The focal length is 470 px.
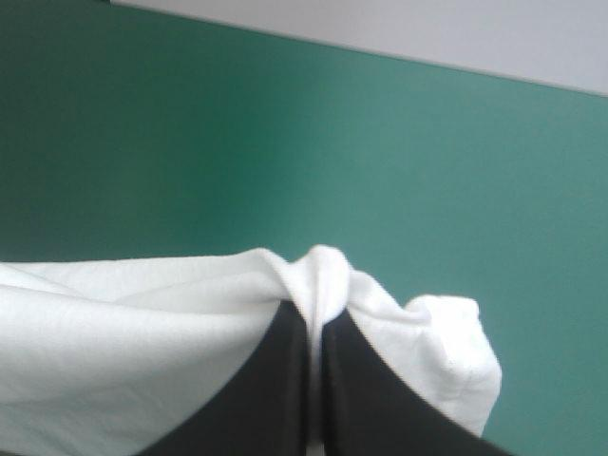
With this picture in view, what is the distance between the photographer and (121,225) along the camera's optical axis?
1.715 ft

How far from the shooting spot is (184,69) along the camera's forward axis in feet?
2.053

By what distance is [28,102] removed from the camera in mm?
605

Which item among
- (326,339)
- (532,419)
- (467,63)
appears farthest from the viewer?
(467,63)

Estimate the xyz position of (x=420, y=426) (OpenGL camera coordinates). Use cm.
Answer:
(1.6, -3.1, -6.6)

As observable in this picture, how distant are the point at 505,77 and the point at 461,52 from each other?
0.215 feet

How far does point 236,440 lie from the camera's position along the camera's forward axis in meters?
0.062

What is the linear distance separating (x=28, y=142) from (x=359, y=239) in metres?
0.418

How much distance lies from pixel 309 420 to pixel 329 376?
26mm

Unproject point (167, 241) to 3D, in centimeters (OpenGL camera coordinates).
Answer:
(-14.7, -3.9, -51.2)

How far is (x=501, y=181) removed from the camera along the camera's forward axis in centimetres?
52.5

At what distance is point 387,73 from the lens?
605mm

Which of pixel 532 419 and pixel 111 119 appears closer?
pixel 532 419

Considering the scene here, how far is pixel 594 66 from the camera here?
0.557 metres

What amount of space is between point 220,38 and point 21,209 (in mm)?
331

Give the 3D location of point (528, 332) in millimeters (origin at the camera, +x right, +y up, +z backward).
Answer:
(216, -120, -452)

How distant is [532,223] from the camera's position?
50.1cm

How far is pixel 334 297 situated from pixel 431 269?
1.301ft

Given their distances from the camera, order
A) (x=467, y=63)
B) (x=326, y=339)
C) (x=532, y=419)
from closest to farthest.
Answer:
(x=326, y=339) < (x=532, y=419) < (x=467, y=63)

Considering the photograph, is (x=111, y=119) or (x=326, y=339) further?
(x=111, y=119)

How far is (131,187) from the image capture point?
545 mm

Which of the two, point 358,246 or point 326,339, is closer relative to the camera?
point 326,339

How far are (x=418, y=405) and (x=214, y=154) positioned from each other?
1.685 feet
